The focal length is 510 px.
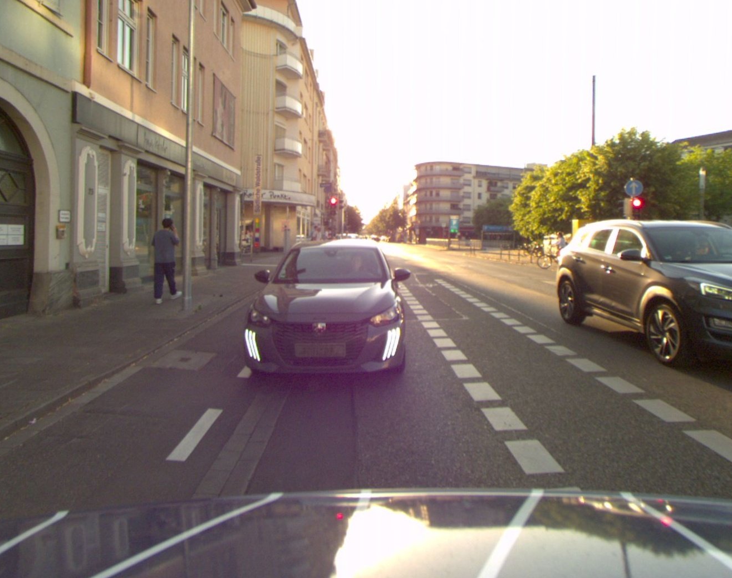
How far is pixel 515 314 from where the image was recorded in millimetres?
10028

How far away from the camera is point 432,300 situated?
12282 mm

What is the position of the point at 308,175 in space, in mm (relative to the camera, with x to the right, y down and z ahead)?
(-5238, -10536, 45783)

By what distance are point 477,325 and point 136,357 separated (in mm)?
5496

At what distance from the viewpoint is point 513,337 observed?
793 centimetres

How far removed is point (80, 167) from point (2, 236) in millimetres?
1856

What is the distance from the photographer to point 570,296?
8.04 meters

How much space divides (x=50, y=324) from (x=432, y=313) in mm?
6828

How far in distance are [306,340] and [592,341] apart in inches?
186

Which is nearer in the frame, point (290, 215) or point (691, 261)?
point (691, 261)

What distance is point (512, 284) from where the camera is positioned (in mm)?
15728

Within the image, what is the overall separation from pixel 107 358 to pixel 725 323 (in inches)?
272

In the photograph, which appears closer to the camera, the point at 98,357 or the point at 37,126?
the point at 98,357

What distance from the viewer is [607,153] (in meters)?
26.5

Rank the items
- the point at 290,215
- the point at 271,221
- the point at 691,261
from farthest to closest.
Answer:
the point at 271,221 > the point at 290,215 > the point at 691,261

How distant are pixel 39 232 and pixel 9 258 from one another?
2.11 feet

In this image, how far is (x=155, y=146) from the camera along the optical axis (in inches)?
477

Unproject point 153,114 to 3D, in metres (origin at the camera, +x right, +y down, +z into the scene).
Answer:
(-5.18, -4.29, 12.05)

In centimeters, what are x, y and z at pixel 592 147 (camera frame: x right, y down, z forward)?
(1299, -811, 2825)

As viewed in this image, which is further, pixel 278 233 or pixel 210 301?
pixel 278 233

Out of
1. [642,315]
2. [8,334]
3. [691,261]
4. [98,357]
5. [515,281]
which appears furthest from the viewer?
[515,281]

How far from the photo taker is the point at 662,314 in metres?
5.60

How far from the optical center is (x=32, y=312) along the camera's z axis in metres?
8.23
